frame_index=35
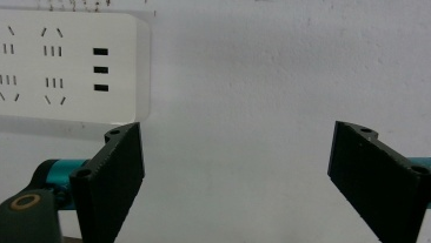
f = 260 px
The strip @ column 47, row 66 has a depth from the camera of twenty centimetres.
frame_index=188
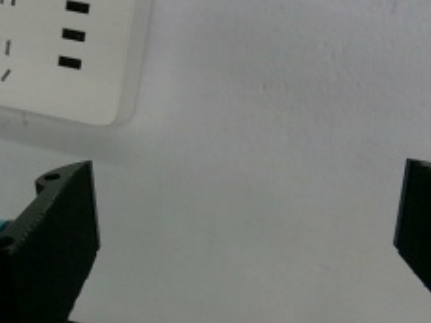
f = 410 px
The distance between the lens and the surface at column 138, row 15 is twenty-one centimetres.
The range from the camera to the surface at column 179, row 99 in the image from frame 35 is twenty-two centimetres.
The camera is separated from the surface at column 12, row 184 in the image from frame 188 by twenty-five centimetres.
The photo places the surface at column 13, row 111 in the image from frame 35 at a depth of twenty-one centimetres.
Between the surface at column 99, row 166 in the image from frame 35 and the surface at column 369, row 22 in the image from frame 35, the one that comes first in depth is the surface at column 99, row 166 in the image from frame 35.
